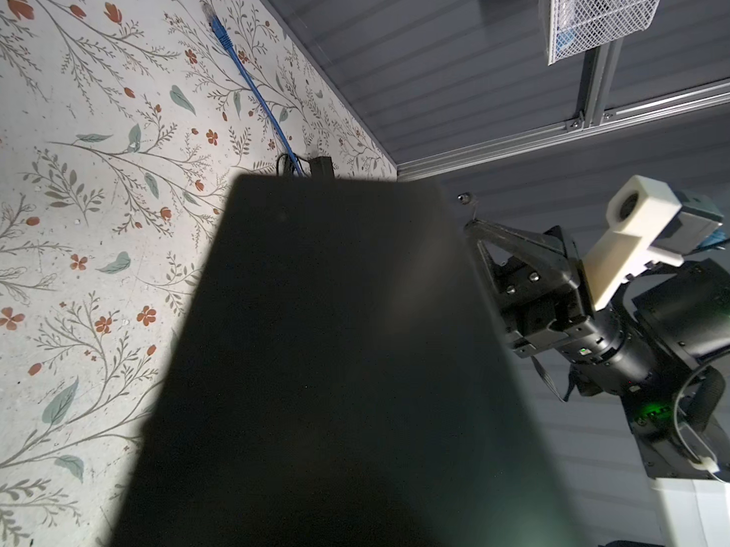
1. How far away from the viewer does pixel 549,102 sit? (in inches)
About 30.4 in from the camera.
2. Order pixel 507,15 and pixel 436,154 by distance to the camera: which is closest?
pixel 507,15
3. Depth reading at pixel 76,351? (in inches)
Looks like 9.2 in.
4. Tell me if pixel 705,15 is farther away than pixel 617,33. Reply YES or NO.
YES
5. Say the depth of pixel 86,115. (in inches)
Approximately 9.8 in.
